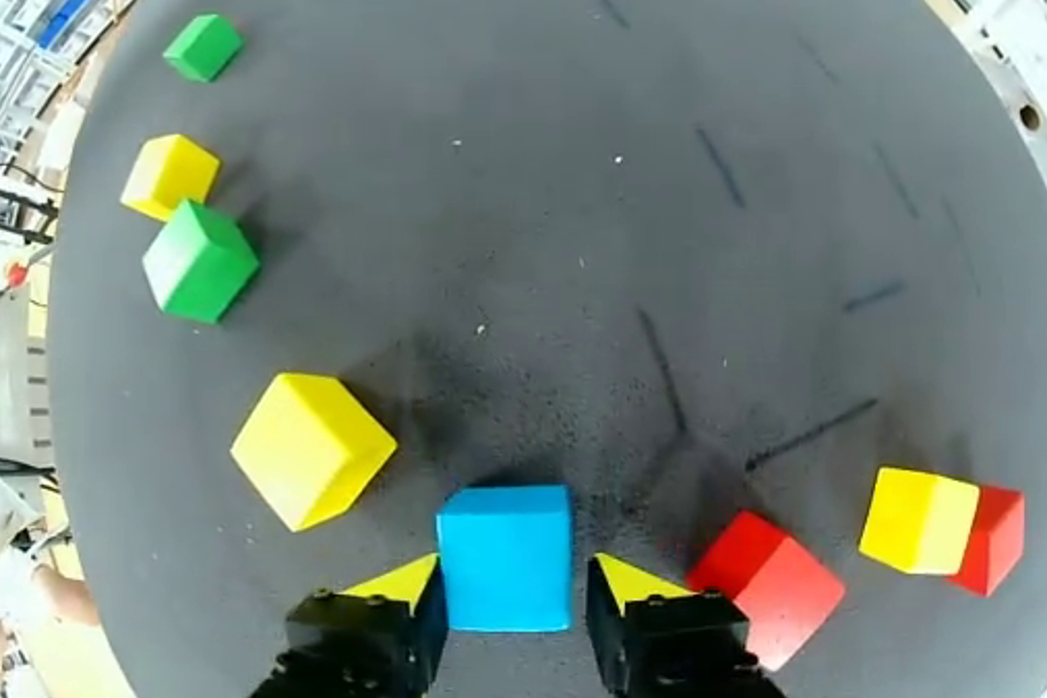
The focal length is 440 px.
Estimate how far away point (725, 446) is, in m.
0.117
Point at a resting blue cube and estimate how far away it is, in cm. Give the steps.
Pixel: (503, 535)
Edge pixels: (441, 559), (570, 559)
Apparent size = 570 - 441 = 129 px
True size ~ 2.8 cm
Depth = focal length * true size / apparent size = 440 * 2.8 / 129 = 9.6 cm
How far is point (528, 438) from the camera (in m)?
0.122
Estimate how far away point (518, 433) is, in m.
0.122
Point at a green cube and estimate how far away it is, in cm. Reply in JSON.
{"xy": [199, 262], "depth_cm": 10.4}
